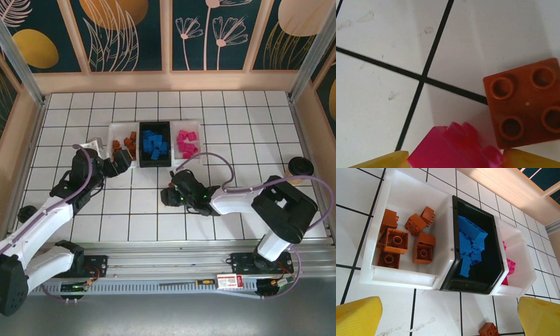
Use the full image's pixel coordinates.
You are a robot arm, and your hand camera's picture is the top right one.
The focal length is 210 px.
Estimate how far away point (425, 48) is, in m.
0.131
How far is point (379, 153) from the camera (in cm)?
13.1
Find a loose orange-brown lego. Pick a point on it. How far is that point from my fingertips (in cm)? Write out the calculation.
Where the fingertips would meet: at (455, 161), depth ≈ 9.3 cm
Loose orange-brown lego: at (530, 102), depth ≈ 8.0 cm
Forward = object depth − fingertip depth = 8.0 − 9.3 = -1.3 cm
Right of the fingertips ≈ 2.9 cm
Down from the fingertips ≈ -2.7 cm
Total distance = √(forward² + right² + down²) = √((-1.3)² + 2.9² + (-2.7)²) = 4.2 cm
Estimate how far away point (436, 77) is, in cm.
12.4
